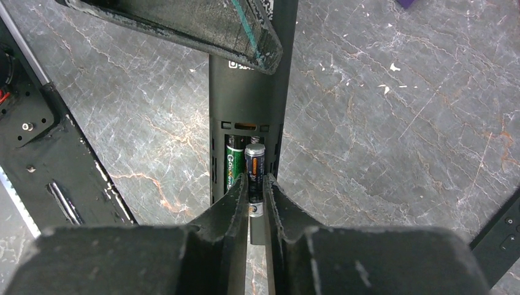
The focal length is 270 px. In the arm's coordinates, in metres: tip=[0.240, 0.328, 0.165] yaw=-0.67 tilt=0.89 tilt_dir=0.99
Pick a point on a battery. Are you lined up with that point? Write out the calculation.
Battery: at (255, 149)
Going straight down, the gripper lands at: (255, 178)
Error right in the picture ≈ 0.001 m
Error up in the picture ≈ 0.017 m
Picture right, in the arm's axes = (cos(yaw), sin(yaw)) = (cos(-0.67), sin(-0.67)) = (0.784, -0.621)
Picture up, in the arm's axes = (-sin(yaw), cos(yaw)) = (0.621, 0.784)
Move = error right × picture right + error up × picture up = 0.001 × (0.784, -0.621) + 0.017 × (0.621, 0.784) = (0.011, 0.013) m
Target = tip + move = (0.240, 0.328) + (0.011, 0.013) = (0.251, 0.341) m
Length of the move = √(0.011² + 0.013²) = 0.017 m
Lined up (within 0.02 m)? 0.017 < 0.02, so yes
